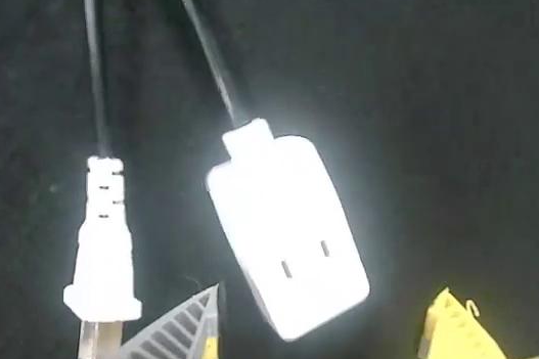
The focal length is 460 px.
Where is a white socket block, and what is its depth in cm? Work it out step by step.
Position in the image: (284, 230)
Edge pixels: (241, 126), (329, 320)
Size in pixels = √((329 - 241)² + (320 - 126)²) = 213 px
True size ≈ 5.8 cm
Depth = focal length × true size / size in pixels = 460 × 5.8 / 213 = 12.5 cm
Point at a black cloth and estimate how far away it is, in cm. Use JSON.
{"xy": [489, 118], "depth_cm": 15.0}
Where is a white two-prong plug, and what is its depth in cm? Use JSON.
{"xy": [103, 265], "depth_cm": 11.7}
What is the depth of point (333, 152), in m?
0.139
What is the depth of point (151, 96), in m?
0.123
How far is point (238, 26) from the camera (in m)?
0.124
